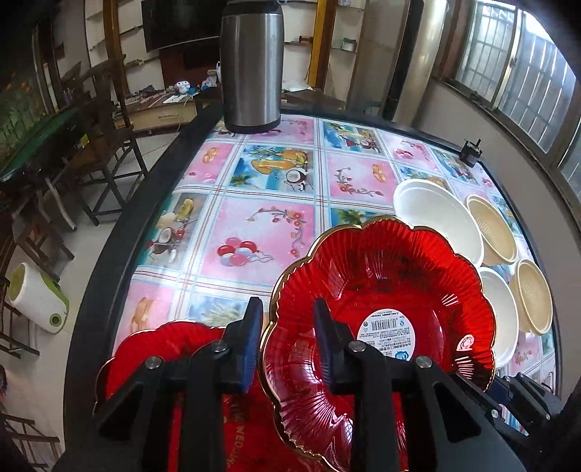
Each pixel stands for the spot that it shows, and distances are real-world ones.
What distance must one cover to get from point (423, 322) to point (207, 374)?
0.471 ft

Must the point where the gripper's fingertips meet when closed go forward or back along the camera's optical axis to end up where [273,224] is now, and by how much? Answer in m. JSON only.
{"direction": "forward", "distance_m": 0.147}

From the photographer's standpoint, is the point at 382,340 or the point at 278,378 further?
the point at 382,340

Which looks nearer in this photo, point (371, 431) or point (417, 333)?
point (371, 431)

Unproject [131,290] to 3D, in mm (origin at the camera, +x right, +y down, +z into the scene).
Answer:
(-182, 51, 210)

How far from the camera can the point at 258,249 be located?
256 millimetres

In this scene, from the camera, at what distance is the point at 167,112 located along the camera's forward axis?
5.263 ft

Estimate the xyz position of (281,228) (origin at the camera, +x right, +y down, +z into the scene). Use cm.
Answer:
(-0.8, -2.2, 27.5)

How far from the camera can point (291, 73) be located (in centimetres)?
170.8

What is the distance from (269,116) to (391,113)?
1779 millimetres

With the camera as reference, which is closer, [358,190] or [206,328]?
[206,328]

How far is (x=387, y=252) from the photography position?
0.144 metres

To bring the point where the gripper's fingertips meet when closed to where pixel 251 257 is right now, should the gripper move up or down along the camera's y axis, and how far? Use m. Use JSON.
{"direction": "up", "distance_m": 0.023}

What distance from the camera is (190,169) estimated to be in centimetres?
32.8

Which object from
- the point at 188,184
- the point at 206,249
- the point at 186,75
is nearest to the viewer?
the point at 206,249

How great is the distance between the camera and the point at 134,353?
136 millimetres

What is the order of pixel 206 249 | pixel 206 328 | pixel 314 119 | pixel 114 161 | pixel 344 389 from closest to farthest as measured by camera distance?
pixel 344 389 → pixel 206 328 → pixel 206 249 → pixel 314 119 → pixel 114 161

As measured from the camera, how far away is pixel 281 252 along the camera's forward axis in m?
0.256

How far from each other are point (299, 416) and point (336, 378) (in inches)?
1.87

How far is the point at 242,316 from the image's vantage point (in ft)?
0.693

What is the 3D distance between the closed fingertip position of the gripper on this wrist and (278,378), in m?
0.045

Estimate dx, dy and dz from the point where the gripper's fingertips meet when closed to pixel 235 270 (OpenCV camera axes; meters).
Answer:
(-0.058, -0.009, 0.108)

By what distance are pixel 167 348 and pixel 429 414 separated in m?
0.175

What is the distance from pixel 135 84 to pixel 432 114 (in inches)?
122.69

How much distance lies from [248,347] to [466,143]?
27.87 inches

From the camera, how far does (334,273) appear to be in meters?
0.144

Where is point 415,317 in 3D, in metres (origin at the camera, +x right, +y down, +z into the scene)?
(0.090, 0.050, 0.134)
